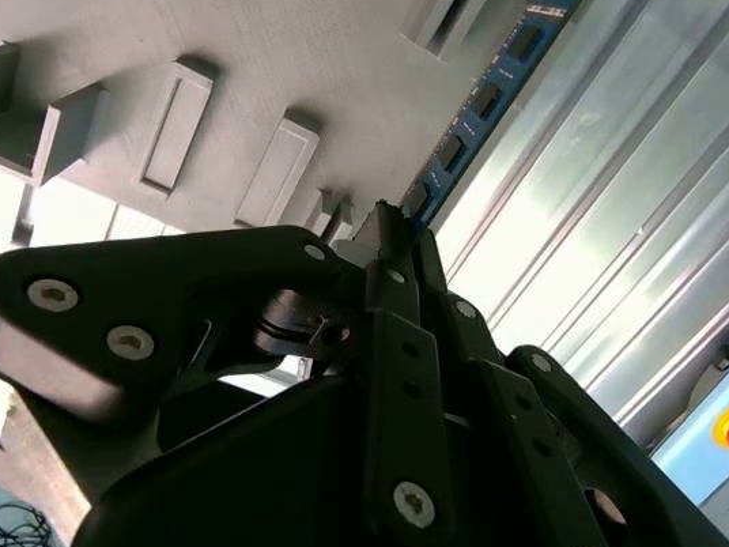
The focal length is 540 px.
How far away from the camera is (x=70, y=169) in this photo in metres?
0.24

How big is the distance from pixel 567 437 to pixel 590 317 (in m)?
0.21

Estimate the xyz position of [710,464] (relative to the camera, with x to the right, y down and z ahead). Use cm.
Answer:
(20.3, 11.2, 31.3)

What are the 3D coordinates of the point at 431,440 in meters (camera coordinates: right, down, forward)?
(0.010, 0.024, 0.078)

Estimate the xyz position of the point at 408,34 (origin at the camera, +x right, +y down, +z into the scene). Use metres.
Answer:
(0.018, -0.097, 0.219)

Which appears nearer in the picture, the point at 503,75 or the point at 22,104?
the point at 503,75

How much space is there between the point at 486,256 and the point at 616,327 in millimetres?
94

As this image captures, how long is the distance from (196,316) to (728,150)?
0.27m

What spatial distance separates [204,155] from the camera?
239mm

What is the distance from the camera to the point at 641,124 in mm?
250

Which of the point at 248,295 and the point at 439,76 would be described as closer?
the point at 248,295

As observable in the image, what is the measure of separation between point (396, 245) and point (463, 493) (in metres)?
0.07

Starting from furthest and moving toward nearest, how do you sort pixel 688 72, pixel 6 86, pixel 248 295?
pixel 688 72, pixel 6 86, pixel 248 295

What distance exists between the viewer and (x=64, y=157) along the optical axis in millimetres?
215

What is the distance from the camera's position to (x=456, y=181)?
0.15 meters

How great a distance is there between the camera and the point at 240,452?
0.07 meters

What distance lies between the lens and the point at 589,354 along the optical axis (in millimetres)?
317

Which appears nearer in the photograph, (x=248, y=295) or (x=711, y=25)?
(x=248, y=295)

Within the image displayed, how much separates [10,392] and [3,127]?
0.19 meters

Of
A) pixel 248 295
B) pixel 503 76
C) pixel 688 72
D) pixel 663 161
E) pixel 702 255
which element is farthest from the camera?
pixel 702 255

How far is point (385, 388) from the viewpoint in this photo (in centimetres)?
8.3

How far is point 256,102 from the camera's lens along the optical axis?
9.03 inches

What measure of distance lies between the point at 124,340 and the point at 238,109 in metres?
0.18
